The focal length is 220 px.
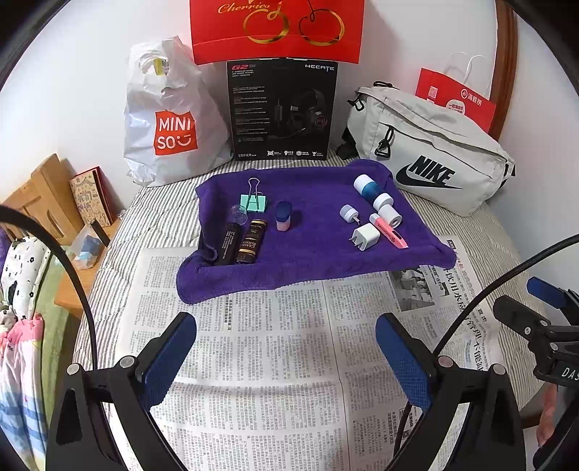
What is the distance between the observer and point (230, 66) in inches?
11.54

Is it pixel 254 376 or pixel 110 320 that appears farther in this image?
pixel 110 320

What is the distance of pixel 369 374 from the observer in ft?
0.66

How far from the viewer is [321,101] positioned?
0.36 metres

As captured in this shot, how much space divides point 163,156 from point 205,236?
0.22 metres

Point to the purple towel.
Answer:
(315,253)

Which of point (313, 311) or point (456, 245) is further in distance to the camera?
point (456, 245)

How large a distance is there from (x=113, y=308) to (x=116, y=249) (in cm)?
12.2

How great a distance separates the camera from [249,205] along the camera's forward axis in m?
0.35

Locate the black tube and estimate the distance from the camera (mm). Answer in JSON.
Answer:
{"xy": [228, 241], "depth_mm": 299}

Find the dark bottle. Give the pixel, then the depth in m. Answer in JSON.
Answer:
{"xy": [251, 240], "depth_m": 0.301}

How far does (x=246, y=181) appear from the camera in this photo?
375mm

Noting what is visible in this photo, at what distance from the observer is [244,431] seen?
0.16 meters

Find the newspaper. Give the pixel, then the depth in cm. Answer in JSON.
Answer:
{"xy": [274, 362], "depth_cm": 21.3}

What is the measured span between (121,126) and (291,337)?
672 mm

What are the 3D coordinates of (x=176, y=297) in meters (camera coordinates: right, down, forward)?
(-0.142, 0.060, 0.258)

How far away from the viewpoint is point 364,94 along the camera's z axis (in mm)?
354

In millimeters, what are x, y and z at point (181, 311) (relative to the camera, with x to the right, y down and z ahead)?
(-130, 74, 248)

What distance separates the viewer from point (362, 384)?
0.634 feet

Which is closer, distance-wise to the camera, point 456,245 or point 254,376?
point 254,376

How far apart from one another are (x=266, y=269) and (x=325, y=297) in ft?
0.26
